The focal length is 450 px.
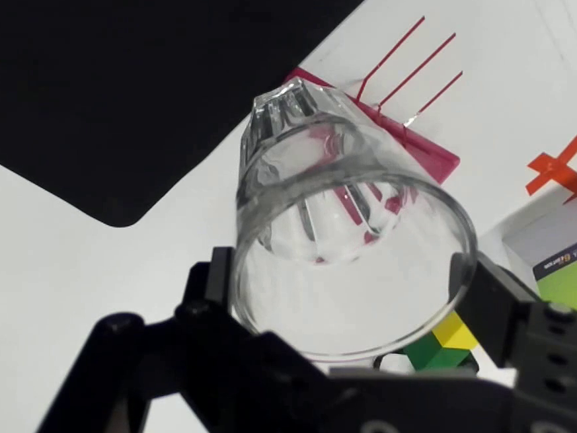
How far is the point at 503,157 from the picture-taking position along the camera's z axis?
1.431ft

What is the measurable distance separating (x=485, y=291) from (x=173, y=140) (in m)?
0.25

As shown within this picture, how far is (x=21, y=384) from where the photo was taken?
0.45 metres

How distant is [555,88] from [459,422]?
1.332 feet

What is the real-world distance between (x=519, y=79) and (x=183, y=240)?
12.33 inches

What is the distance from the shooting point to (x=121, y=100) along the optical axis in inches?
11.94

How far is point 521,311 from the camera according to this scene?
5.17 inches

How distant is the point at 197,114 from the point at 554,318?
26.4cm

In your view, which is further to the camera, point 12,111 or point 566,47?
point 566,47

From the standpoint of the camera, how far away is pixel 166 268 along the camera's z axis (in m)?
0.41

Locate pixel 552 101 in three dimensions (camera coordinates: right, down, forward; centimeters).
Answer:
(22.9, -10.0, 41.2)

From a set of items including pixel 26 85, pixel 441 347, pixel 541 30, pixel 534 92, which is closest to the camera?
pixel 26 85

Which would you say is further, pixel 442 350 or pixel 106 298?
pixel 442 350

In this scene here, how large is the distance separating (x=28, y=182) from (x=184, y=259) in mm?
145

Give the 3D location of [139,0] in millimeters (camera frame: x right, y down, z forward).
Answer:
(-92, -133, 270)

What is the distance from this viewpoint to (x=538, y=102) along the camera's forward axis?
0.41m

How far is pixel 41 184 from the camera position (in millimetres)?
324

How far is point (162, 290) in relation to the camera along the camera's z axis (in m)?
0.42

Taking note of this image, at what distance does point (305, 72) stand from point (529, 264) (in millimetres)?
307

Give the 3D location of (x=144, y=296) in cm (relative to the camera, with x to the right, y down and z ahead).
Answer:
(-13.7, 7.6, 42.2)

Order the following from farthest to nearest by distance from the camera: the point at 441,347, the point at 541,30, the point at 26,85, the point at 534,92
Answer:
the point at 441,347, the point at 534,92, the point at 541,30, the point at 26,85

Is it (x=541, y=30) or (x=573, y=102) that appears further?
(x=573, y=102)

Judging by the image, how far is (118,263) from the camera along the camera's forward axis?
0.39 m
